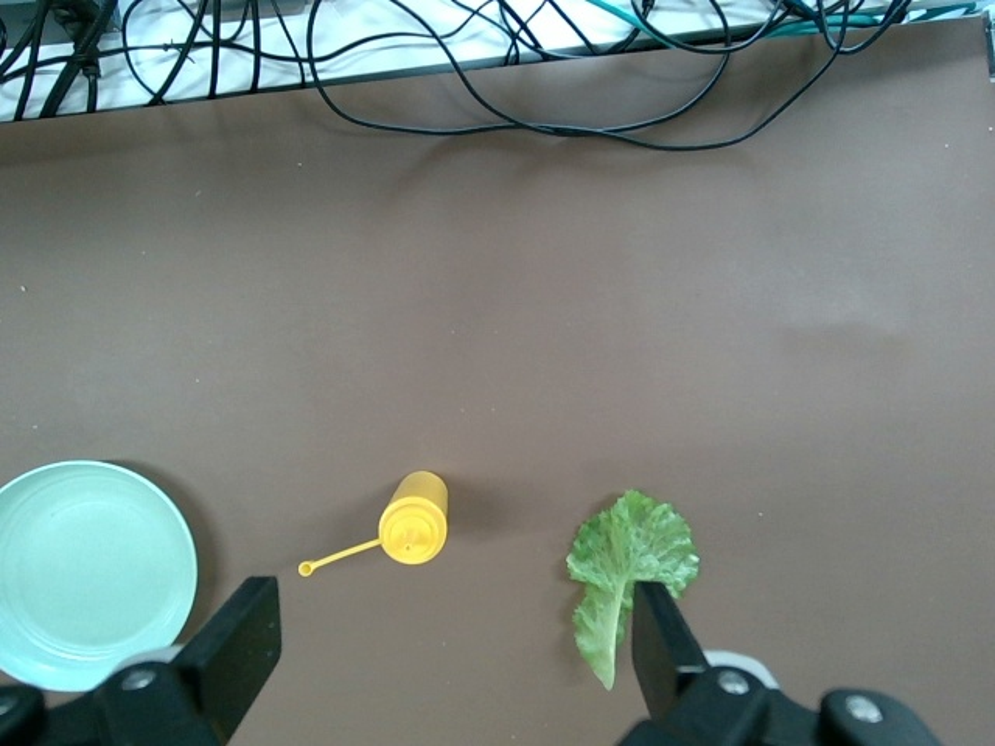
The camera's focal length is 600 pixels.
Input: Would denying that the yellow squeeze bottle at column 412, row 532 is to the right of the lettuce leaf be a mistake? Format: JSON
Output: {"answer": "no"}
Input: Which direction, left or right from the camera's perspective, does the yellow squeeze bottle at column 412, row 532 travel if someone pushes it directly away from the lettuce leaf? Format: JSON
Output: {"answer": "left"}
